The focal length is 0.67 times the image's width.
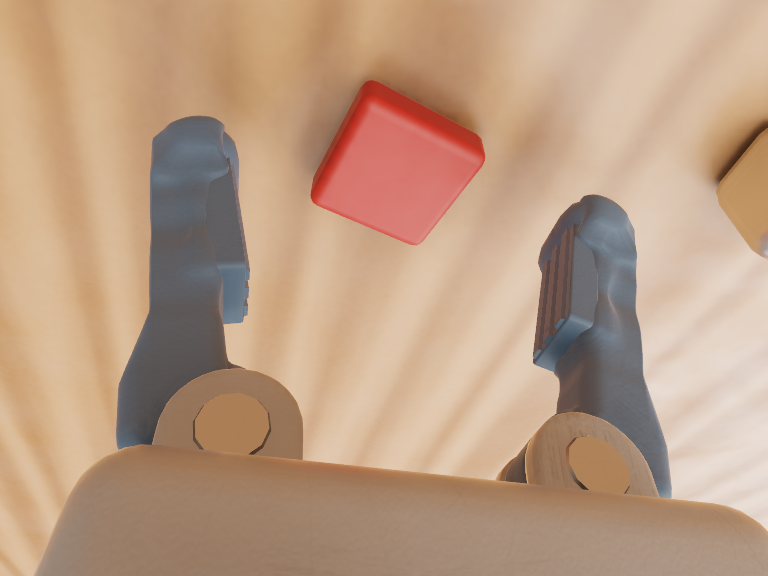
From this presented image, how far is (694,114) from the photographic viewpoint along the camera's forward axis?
12.8 cm

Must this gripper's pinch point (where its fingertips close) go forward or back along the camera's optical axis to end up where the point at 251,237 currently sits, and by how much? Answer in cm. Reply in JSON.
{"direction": "forward", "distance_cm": 3.6}

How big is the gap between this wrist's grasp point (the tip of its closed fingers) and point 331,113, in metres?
0.028

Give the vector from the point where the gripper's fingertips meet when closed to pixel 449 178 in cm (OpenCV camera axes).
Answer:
(1.2, -0.5, 0.6)

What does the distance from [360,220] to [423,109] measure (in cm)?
3.2

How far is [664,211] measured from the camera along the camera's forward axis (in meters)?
0.149

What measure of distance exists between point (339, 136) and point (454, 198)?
3.3 cm

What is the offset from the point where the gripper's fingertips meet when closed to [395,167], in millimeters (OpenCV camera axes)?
(-1, -7, 4)

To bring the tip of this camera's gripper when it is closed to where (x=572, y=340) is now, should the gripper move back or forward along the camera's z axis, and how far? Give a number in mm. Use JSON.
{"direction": "back", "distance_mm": 24}

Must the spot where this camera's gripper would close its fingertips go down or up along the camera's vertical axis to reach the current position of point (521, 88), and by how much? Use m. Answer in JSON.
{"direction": "up", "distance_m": 0.026}

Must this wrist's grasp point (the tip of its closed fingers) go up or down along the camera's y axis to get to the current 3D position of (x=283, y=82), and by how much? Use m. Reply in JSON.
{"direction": "up", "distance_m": 0.027}

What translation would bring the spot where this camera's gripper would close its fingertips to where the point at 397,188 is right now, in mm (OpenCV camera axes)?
(-1, -3, 9)

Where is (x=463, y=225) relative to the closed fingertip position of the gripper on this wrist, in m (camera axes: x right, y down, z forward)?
(0.019, 0.003, 0.032)

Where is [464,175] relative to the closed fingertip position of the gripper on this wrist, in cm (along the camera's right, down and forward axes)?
(1.6, -0.6, 0.6)

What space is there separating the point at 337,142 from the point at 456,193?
1.27 inches

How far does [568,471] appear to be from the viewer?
7.1cm

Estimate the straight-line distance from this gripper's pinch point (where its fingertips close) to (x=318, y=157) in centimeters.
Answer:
3.0

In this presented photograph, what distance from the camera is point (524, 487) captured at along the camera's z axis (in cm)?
5.4

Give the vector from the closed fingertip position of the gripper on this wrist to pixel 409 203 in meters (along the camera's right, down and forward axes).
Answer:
(0.003, 0.000, 0.012)

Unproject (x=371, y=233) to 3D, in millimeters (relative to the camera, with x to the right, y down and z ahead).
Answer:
(-4, -16, 156)
